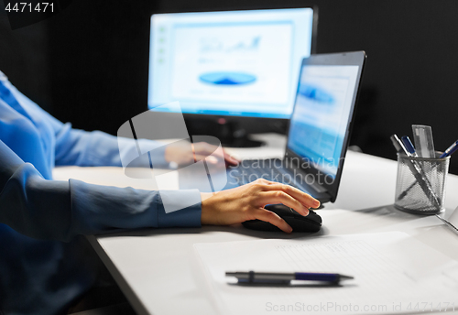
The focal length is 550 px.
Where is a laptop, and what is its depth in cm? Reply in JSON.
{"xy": [314, 128], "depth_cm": 103.3}
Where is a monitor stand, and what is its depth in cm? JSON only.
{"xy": [222, 132], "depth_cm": 155.2}
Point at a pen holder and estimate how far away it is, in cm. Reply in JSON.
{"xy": [420, 184], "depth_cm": 87.9}
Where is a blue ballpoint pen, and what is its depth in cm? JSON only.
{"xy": [285, 276], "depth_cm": 65.9}
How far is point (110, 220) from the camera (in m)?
0.78
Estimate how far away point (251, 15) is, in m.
1.34
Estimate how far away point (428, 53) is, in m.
1.23
